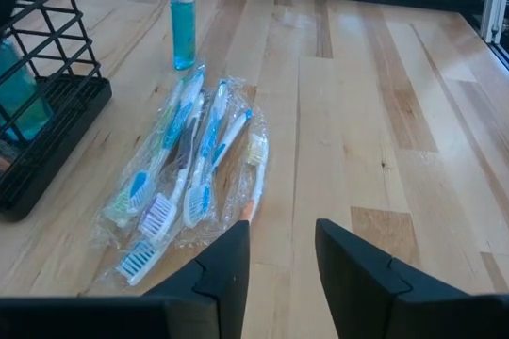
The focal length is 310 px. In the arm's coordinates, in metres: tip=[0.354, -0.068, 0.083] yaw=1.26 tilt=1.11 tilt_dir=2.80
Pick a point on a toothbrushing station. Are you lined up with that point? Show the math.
Toothbrushing station: pixel (43, 123)
Where the gripper would land if lowered vertically: (263, 315)
Offset right in the image ≈ -0.169 m
Offset up in the image ≈ 0.123 m
Image right, in the arm's axes = (cos(yaw), sin(yaw)) = (cos(1.26), sin(1.26)) = (0.306, 0.952)
Image up, in the arm's axes = (-sin(yaw), cos(yaw)) = (-0.952, 0.306)
Move = offset right × image right + offset up × image up = -0.169 × (0.306, 0.952) + 0.123 × (-0.952, 0.306) = (-0.169, -0.123) m
New position = tip + move = (0.354, -0.068) + (-0.169, -0.123) = (0.185, -0.191) m
Distance to move = √((-0.169)² + (-0.123)²) = 0.209 m
Lined up (within 0.02 m)? 0.209 ≥ 0.02, so no
